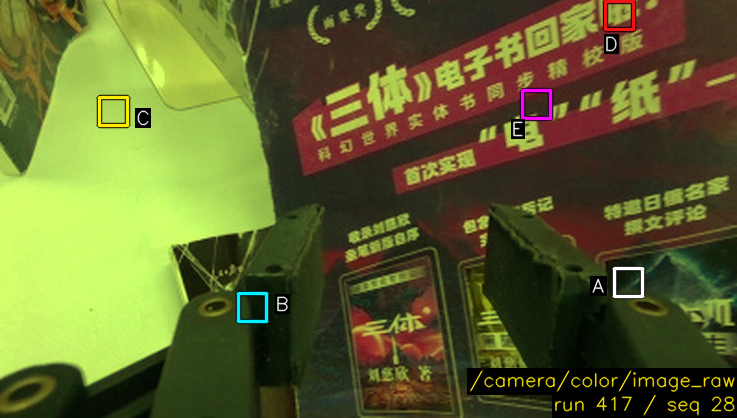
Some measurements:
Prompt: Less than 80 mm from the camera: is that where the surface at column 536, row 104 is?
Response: no

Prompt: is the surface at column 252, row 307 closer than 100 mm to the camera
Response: yes

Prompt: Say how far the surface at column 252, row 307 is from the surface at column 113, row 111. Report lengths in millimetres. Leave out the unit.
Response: 228

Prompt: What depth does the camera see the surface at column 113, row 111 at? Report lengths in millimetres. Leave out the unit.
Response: 240

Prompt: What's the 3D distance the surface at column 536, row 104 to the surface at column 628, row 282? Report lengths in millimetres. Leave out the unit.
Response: 65

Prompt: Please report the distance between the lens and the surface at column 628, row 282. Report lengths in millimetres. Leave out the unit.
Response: 129

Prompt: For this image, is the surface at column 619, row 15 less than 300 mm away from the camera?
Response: yes

